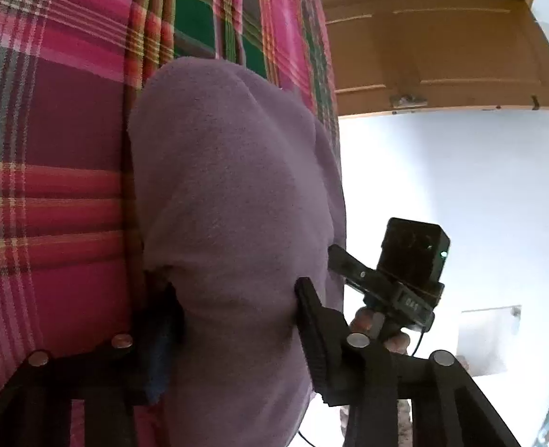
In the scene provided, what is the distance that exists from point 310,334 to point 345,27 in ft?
5.923

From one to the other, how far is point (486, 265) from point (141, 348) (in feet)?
5.644

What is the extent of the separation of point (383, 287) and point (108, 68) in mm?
242

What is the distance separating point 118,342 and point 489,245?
5.602 ft

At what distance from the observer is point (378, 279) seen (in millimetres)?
238

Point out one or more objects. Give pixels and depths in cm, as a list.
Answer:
- lilac fleece garment [227,185]: 8.7 cm
- wooden door [436,42]: 118.1 cm

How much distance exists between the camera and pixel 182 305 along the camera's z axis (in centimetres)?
9.5

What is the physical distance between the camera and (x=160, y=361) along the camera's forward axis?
7.5cm

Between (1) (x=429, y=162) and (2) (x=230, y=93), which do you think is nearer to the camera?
(2) (x=230, y=93)

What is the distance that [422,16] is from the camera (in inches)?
47.81

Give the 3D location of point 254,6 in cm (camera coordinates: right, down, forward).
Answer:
(-1.3, -18.7, 20.3)

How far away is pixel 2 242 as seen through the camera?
56mm

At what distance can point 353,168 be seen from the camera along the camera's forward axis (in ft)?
5.123

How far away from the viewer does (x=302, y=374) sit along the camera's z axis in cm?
12.1

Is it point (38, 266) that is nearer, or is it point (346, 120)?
point (38, 266)

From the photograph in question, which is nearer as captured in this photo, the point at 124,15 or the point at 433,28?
the point at 124,15

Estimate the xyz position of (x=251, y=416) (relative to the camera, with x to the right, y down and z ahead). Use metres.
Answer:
(-0.007, 0.078, 0.099)

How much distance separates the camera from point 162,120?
83 millimetres
